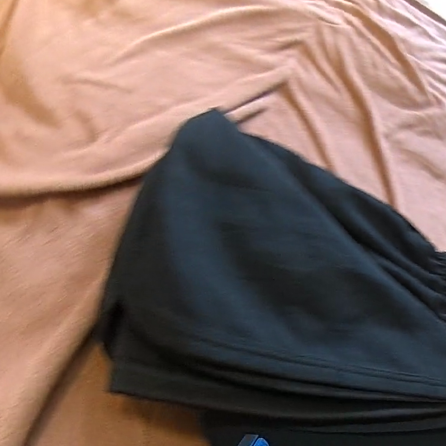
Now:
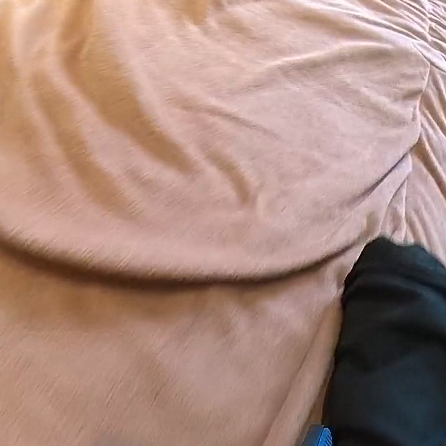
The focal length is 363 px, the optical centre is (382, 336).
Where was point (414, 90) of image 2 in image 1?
[292, 41]
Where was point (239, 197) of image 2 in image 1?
[88, 139]
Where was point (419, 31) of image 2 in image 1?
out of view
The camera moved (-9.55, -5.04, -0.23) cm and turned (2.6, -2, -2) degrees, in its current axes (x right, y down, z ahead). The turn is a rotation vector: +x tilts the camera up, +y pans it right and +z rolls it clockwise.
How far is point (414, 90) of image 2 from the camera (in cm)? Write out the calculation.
Match in image 1: (292, 41)
Lens distortion: too large to triangulate
Depth ≈ 27.1 cm
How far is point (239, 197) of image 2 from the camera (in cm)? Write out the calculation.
Match in image 1: (88, 139)
Lens distortion: too large to triangulate
Depth ≈ 14.2 cm
